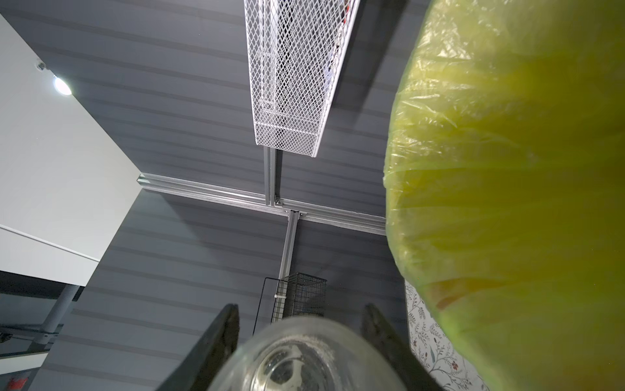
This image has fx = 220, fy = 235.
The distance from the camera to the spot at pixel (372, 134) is 48.3 cm.
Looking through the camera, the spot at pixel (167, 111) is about 52.2 cm away.
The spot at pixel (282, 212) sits 77.9 cm from the camera.
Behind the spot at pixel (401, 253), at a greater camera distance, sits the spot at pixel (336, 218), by 60.5 cm.
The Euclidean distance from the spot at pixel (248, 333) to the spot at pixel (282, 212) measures 35.1 cm.
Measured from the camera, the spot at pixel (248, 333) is 60.5 cm away.
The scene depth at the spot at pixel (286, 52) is 32.6 cm.
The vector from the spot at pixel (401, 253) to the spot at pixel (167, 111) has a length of 57.6 cm.
